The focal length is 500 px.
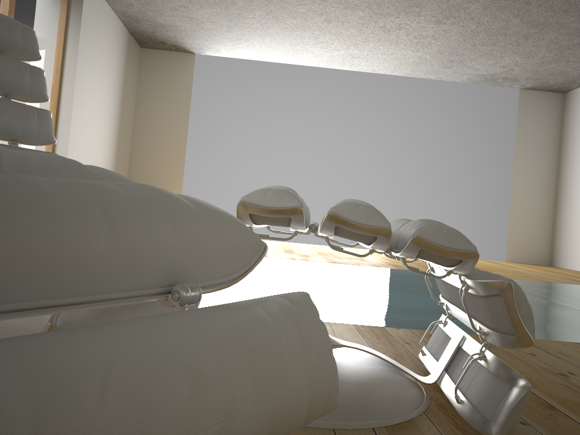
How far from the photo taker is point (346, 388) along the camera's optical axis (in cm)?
100

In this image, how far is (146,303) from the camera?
4.17 feet

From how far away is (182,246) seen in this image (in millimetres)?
460

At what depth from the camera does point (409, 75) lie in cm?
693

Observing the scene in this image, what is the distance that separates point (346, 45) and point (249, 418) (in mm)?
6012

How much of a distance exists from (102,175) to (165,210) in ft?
0.59

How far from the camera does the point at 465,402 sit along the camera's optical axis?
3.19 feet

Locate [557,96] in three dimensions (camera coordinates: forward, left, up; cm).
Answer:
(712, -379, 151)

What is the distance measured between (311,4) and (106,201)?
4.93 m

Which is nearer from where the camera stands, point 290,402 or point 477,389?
point 290,402

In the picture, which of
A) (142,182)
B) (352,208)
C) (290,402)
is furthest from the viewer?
(142,182)

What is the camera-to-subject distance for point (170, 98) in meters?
6.83

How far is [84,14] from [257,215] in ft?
15.2

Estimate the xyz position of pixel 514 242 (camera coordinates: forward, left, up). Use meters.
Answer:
(7.04, -3.15, -0.56)

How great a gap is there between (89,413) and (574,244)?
7395mm

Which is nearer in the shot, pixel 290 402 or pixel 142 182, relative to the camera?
pixel 290 402

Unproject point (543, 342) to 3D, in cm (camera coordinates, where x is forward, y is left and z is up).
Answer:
(183, -92, -51)

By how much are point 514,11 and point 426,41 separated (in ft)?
3.60

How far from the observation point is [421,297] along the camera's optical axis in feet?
8.93

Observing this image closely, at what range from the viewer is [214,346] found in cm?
35

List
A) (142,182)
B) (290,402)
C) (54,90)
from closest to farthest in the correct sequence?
1. (290,402)
2. (54,90)
3. (142,182)

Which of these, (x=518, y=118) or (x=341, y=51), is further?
(x=518, y=118)

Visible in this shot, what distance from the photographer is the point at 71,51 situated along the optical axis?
470 centimetres
